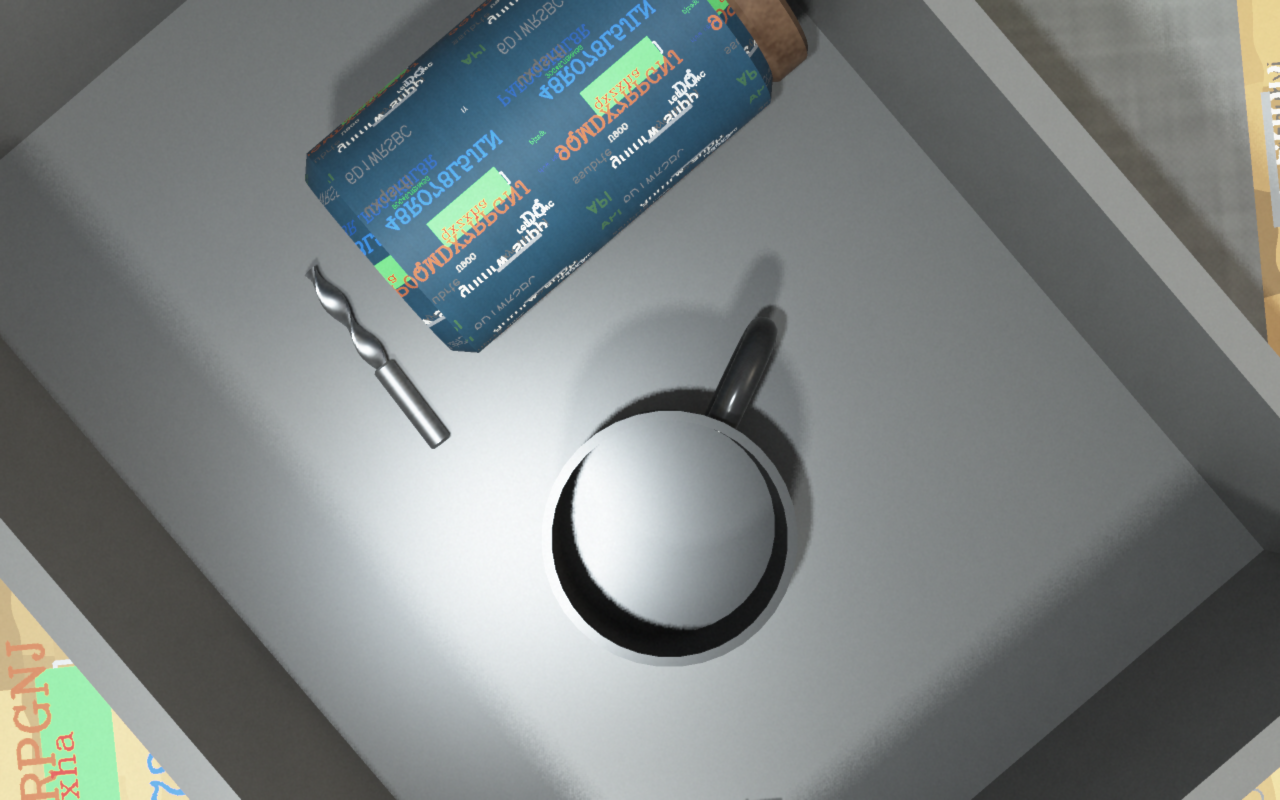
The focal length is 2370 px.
Q: Guess how far the mug at (674,527) is from the lens. Answer in mm. Just the number.
A: 800
Q: distance camera the surface at (961,17)
Answer in mm. Just the number.
A: 637
Q: How far is the surface at (1237,59) to the mug at (674,527) (mm)? Just the number.
A: 248
Q: Give me the range from the camera to the surface at (508,478). Answer in mm. Just the number.
A: 804
